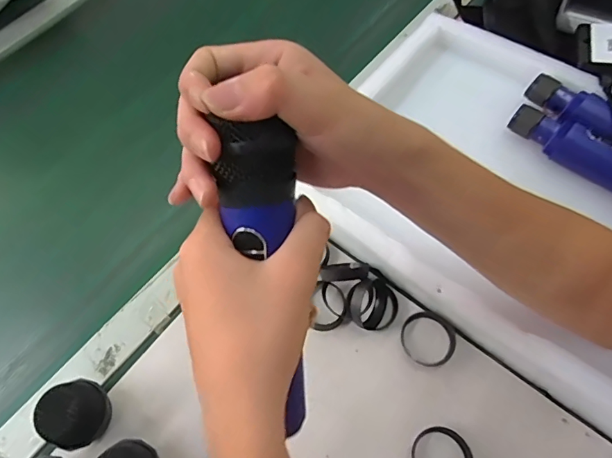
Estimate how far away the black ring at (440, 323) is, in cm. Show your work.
Endpoints: (428, 309), (428, 368)
Actual size ≈ 4.9 cm
Apparent size = 368 − 309 = 59 px
Focal length ≈ 460 px
Depth = focal length × actual size ÷ apparent size = 460 × 4.9 ÷ 59 = 38.2 cm
